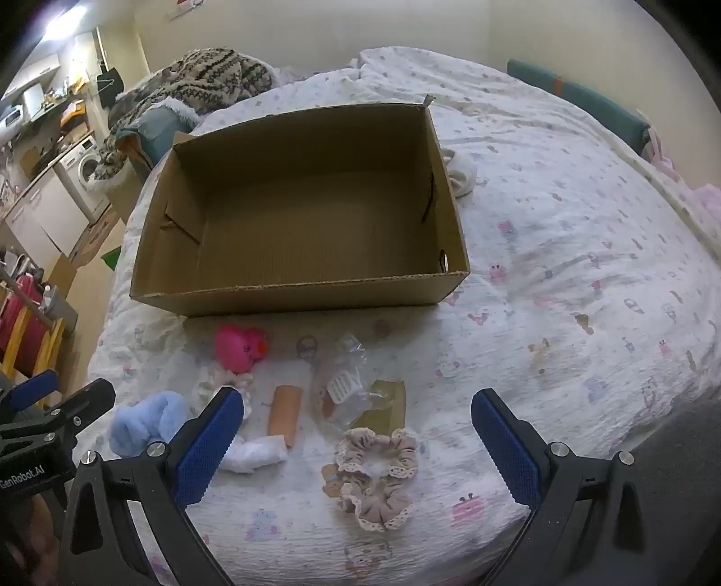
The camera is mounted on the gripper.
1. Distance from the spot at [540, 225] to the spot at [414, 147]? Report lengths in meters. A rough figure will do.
The distance of the spot at [414, 147] from the spot at [540, 225] is about 0.20 meters.
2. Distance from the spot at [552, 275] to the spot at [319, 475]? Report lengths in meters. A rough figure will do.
The distance of the spot at [319, 475] from the spot at [552, 275] is about 0.31 meters.
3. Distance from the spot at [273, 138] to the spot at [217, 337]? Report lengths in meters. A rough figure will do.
The distance of the spot at [217, 337] from the spot at [273, 138] is about 0.21 meters.
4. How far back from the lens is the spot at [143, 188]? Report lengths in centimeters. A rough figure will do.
Relative to the camera, the spot at [143, 188] sits at a depth of 42 centimeters.
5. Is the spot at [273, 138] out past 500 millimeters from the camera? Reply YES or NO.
NO.
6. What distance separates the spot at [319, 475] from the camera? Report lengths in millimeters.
In camera coordinates, the spot at [319, 475] has a depth of 176 millimeters.
